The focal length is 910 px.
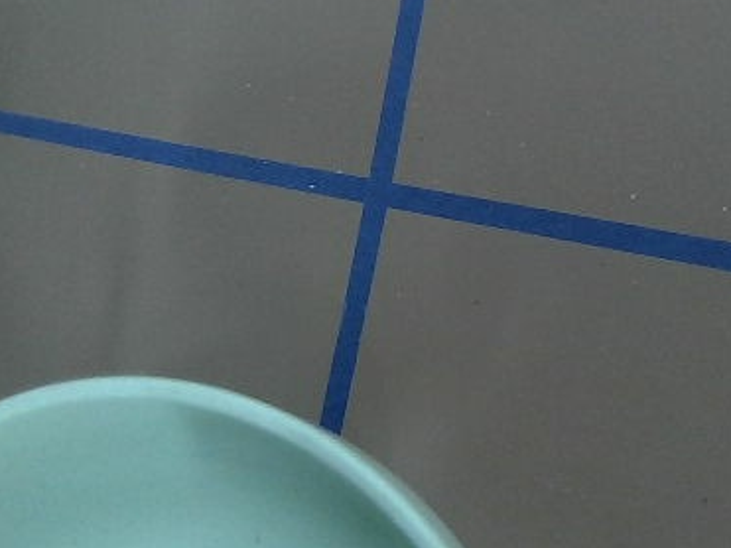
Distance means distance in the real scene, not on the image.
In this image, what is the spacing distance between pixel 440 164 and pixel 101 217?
0.156 m

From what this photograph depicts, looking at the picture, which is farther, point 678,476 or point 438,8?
point 438,8

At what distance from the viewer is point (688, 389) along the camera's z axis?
0.315 metres

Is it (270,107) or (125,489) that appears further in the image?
(270,107)

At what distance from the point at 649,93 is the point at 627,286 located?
0.234 ft

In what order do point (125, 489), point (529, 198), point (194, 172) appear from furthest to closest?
point (194, 172) → point (529, 198) → point (125, 489)

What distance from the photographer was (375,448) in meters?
0.359

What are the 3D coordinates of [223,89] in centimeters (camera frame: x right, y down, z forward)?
(-5.9, -7.8, 39.0)

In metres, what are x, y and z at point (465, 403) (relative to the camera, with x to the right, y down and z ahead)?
(0.038, 0.049, 0.345)

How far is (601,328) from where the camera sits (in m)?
0.327

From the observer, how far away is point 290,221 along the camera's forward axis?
0.376m

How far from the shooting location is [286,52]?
38.0 centimetres

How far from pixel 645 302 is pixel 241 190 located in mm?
171

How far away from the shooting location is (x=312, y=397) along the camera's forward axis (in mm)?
370

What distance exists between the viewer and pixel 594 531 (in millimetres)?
326

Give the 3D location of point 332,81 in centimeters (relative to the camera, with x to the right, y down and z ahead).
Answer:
(-1.3, -7.8, 37.2)

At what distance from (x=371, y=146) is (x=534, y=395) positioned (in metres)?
0.117

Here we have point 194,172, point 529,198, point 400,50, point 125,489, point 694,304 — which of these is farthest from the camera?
point 194,172

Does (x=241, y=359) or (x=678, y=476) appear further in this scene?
(x=241, y=359)

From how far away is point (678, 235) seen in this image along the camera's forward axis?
1.043 ft

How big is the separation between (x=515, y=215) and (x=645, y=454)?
3.93 inches

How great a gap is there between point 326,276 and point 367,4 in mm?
111

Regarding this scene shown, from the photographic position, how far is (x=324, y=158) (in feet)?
1.220
